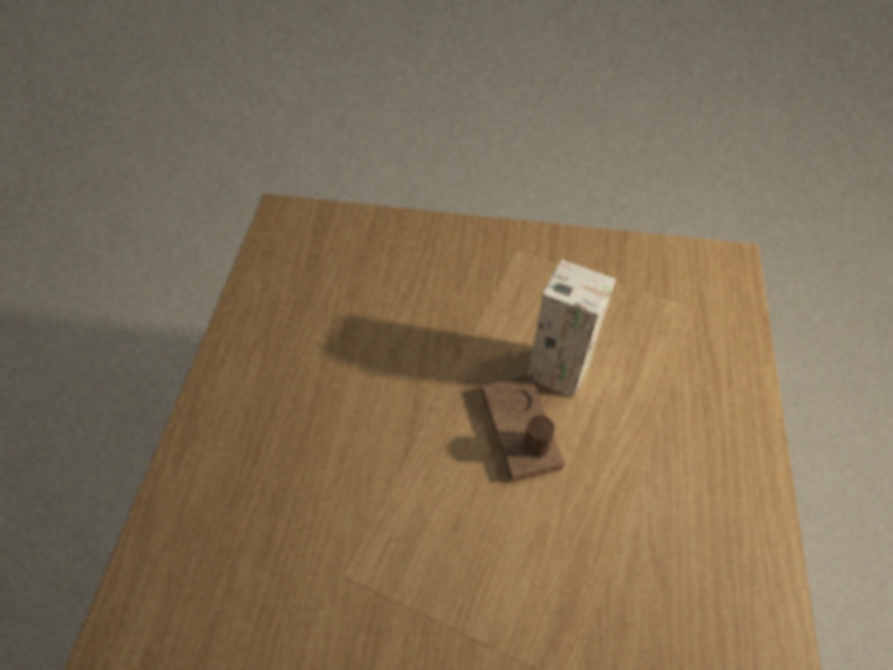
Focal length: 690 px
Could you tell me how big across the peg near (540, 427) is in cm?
2.9
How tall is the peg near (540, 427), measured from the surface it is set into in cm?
4.1
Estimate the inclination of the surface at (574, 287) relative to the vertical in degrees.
90
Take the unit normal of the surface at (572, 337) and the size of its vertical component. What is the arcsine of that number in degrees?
0
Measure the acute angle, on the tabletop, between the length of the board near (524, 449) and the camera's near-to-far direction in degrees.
15
